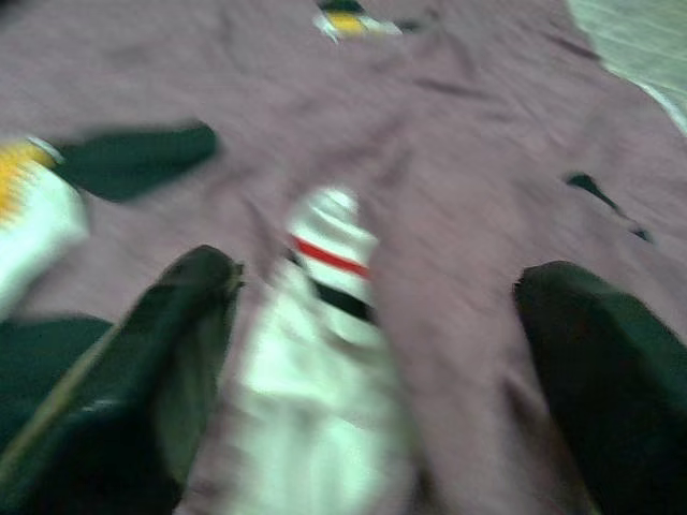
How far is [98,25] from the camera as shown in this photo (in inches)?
15.73

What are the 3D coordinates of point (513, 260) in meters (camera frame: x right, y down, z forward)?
(0.047, 0.001, 0.119)

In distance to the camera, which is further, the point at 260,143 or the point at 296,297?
the point at 260,143

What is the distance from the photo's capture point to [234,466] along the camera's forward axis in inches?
5.43

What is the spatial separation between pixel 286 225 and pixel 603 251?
142 mm

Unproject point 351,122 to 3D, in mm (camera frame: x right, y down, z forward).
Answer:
(7, -93, 307)

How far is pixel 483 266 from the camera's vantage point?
0.363 ft

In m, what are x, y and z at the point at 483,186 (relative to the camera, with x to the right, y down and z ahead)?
(0.046, -0.022, 0.141)

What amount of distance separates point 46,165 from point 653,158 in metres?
0.382

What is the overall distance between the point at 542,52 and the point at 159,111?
0.369 metres

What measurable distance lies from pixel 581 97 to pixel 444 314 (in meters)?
0.348

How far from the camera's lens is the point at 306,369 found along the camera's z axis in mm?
150

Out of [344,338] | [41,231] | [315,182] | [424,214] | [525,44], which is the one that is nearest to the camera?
[424,214]

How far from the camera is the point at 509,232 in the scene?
0.129 metres

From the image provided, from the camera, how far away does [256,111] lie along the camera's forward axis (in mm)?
310

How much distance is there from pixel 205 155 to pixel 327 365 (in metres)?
0.167

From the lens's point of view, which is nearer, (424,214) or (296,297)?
(424,214)

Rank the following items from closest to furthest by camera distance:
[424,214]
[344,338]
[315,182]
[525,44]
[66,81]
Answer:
[424,214] → [344,338] → [315,182] → [66,81] → [525,44]

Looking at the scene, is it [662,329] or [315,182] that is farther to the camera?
[315,182]

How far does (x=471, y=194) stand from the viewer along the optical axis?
5.31 inches

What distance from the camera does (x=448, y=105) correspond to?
335mm

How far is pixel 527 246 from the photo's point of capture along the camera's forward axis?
12.8 centimetres

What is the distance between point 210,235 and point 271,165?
0.067 meters
